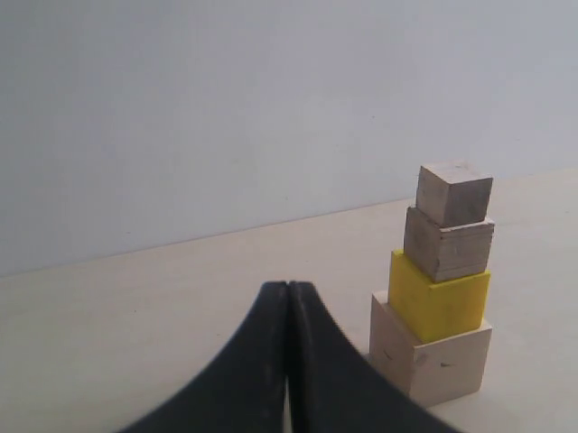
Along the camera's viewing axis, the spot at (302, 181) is 71.4 cm out.
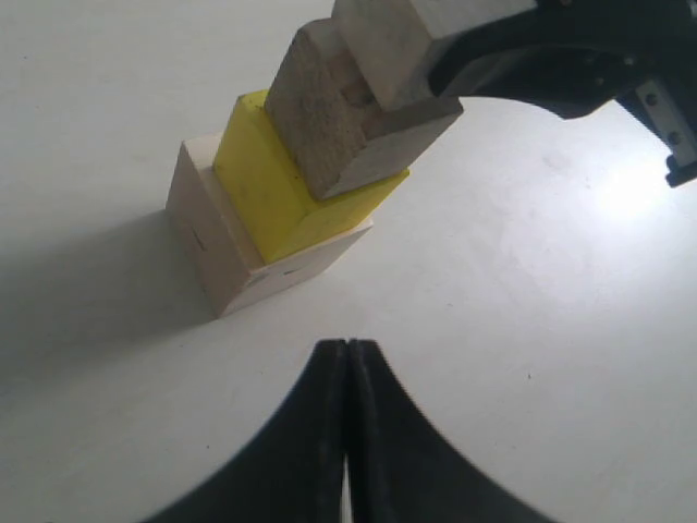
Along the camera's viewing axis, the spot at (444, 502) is 6.2 cm out.
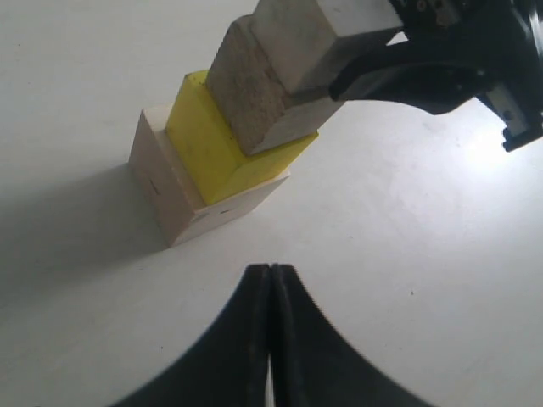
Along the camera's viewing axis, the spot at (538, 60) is 15.3 cm out.
